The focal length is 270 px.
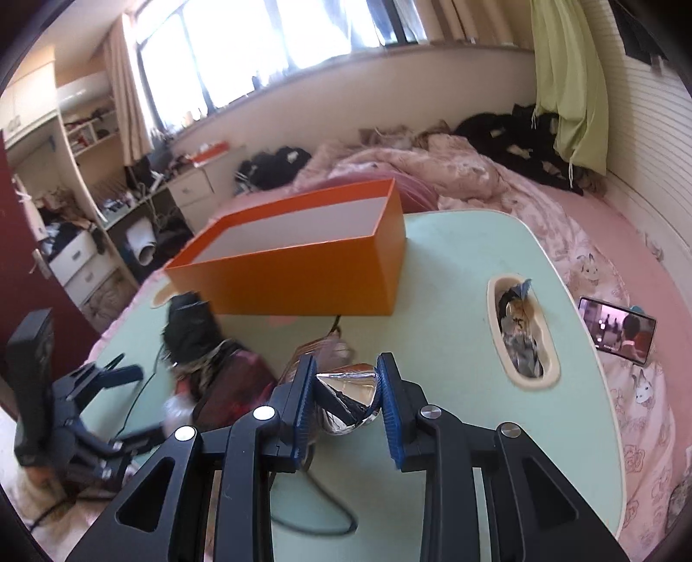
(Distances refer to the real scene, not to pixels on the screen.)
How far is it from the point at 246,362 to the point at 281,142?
1.542 m

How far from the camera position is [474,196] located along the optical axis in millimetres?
598

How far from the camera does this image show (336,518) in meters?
0.095

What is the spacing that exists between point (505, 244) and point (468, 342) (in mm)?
126

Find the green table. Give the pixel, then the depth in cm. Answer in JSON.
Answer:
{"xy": [467, 260], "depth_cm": 22.1}

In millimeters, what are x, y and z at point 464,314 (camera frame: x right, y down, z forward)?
(84, 14, 177)

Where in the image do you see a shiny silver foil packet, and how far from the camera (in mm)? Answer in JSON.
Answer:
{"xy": [348, 400], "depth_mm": 95}

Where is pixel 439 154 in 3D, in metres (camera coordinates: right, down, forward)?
(0.334, -0.504, 0.822)

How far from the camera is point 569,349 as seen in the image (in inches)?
4.87

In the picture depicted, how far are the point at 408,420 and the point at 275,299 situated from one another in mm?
168

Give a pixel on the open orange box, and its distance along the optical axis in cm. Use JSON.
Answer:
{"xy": [303, 268], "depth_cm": 18.5}

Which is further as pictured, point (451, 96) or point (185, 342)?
point (451, 96)

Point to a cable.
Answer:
[334, 532]

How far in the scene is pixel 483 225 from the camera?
258 millimetres

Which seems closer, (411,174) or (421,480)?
(421,480)

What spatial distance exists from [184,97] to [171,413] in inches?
87.04

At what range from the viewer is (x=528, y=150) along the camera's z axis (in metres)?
0.817

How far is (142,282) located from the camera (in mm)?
1459

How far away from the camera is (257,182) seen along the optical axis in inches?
52.56

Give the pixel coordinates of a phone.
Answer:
(616, 331)

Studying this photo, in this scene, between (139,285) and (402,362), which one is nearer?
(402,362)

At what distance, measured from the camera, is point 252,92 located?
3.879 feet
